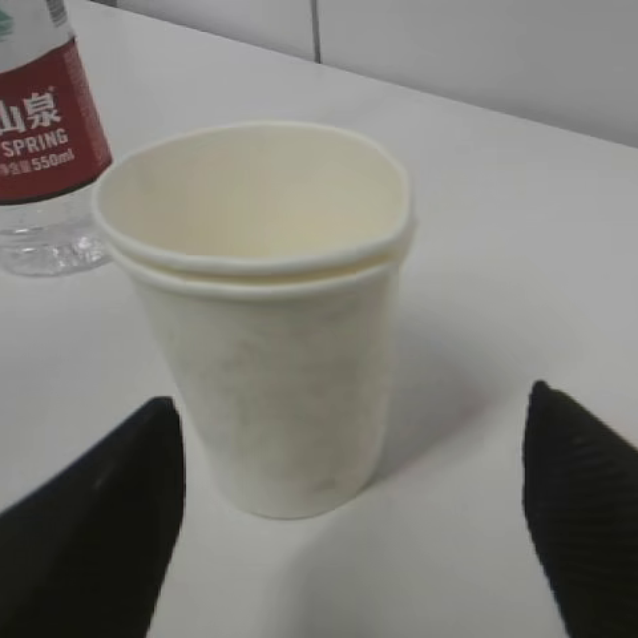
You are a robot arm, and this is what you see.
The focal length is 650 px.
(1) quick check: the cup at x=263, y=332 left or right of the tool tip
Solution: Left.
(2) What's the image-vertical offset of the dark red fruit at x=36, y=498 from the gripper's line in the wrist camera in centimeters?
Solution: Can't see any dark red fruit.
